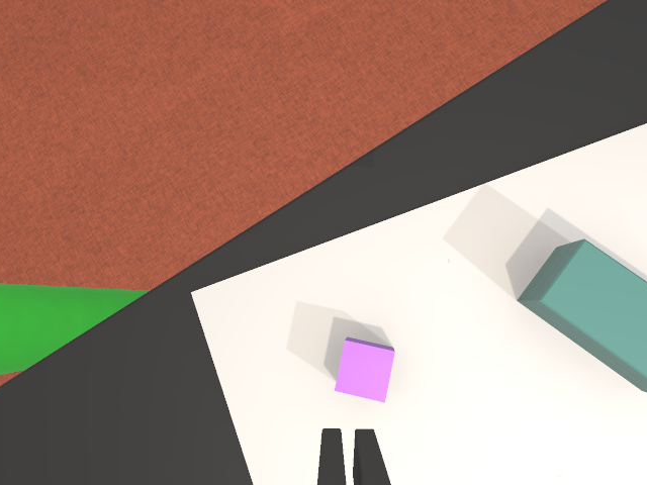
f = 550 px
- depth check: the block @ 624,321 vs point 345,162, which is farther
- Point 345,162
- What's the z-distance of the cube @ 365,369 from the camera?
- 27.4cm
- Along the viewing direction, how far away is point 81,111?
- 111.7cm
